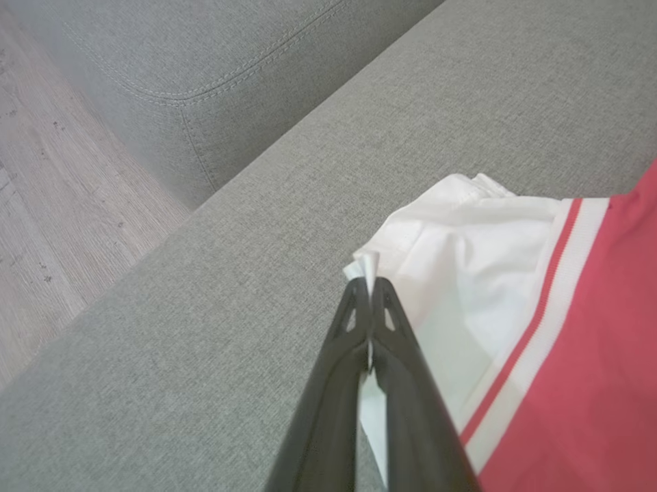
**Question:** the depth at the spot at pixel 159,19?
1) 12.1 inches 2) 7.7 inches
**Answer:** 1)

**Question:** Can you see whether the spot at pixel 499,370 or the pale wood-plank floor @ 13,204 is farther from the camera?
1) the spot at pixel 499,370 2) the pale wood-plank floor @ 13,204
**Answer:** 2)

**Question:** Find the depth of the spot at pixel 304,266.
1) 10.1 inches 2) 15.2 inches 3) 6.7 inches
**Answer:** 3)

